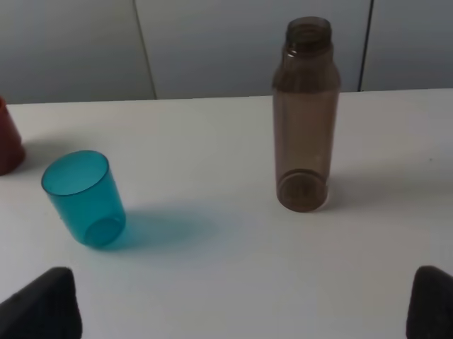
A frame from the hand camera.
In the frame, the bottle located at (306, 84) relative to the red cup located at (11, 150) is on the right.
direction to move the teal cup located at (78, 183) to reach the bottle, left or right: right
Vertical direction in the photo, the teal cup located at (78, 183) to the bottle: up.
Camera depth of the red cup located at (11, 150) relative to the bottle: farther.
